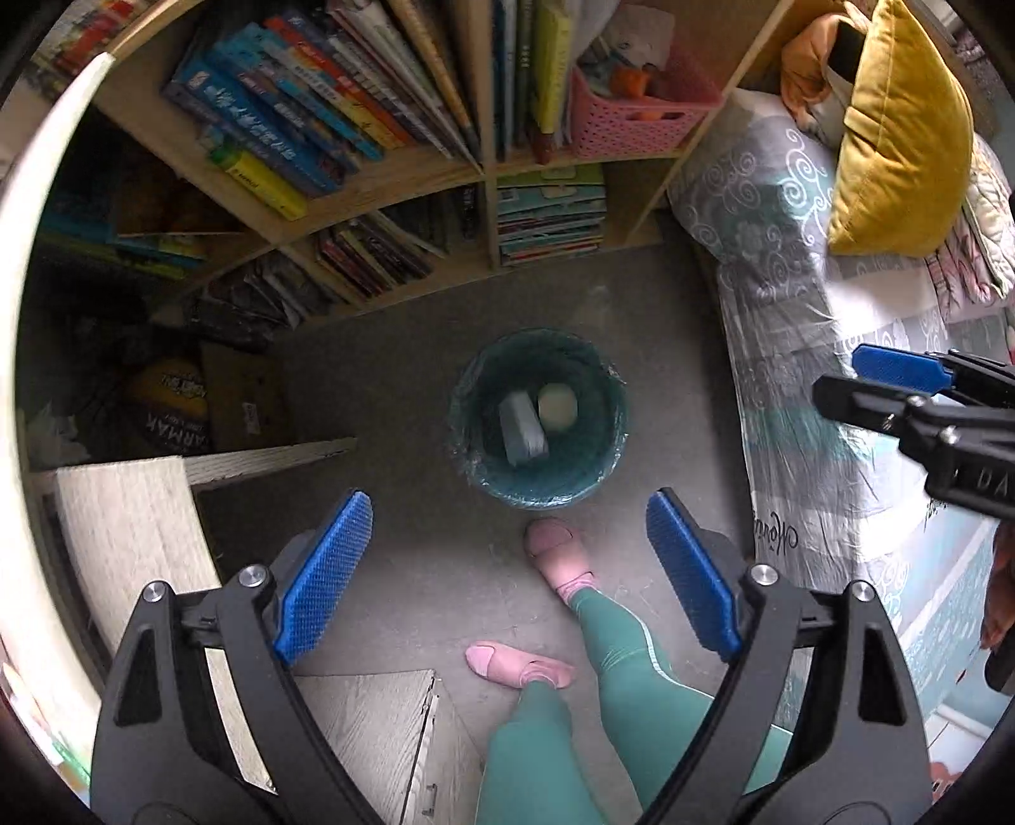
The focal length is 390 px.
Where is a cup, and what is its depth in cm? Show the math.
Location: (557, 407)
Endpoints: (557, 383), (557, 433)
Size in the image = 433 - 383 = 50 px
Real size ≈ 9.0 cm
Depth = focal length × real size / size in the image = 390 × 9.0 / 50 = 70.2 cm
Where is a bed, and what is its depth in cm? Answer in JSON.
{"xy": [825, 330], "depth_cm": 39.6}
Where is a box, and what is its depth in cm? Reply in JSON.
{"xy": [522, 427], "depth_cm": 69.1}
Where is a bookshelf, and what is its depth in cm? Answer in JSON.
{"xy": [394, 178], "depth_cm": 42.8}
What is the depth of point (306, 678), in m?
0.720
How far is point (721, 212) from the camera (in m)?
0.525
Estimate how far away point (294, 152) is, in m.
0.323
